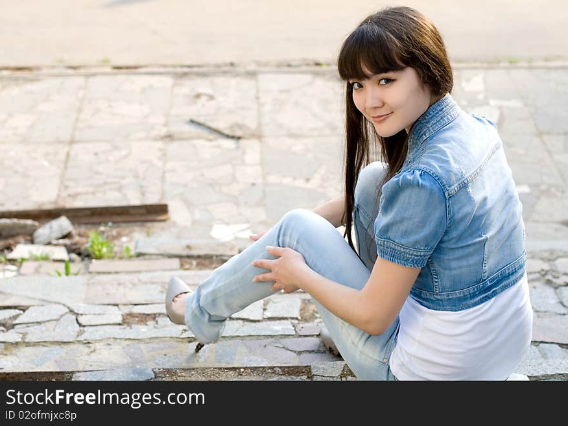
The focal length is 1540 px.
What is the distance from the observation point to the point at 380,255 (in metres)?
3.83

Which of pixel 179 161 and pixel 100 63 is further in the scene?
pixel 100 63

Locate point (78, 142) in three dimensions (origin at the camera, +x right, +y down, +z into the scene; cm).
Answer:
(-140, -48, 1048)

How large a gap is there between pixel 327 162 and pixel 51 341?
4.75 meters

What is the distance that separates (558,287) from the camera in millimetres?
6777

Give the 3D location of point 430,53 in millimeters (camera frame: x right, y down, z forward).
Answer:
(363, -396, 3809)

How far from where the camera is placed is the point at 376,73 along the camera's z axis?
153 inches

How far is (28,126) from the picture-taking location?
10.9 m

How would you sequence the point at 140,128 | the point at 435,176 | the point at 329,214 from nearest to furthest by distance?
the point at 435,176 < the point at 329,214 < the point at 140,128

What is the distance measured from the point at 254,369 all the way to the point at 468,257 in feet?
4.83

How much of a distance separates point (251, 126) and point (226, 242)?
288 centimetres

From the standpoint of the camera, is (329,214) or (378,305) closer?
(378,305)

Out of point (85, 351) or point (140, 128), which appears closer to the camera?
point (85, 351)

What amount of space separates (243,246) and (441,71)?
14.3 ft

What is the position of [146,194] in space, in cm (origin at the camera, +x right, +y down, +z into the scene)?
(-84, -11, 934)

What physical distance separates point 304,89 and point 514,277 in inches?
323

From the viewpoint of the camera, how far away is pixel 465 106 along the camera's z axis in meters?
11.4

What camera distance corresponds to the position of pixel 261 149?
10.4 m

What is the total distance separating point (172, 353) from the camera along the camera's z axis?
552 cm

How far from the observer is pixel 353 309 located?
4.09 metres

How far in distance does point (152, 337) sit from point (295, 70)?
7.31 m

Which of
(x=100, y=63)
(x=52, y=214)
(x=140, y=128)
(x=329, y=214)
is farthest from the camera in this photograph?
(x=100, y=63)

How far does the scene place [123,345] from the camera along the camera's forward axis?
561cm
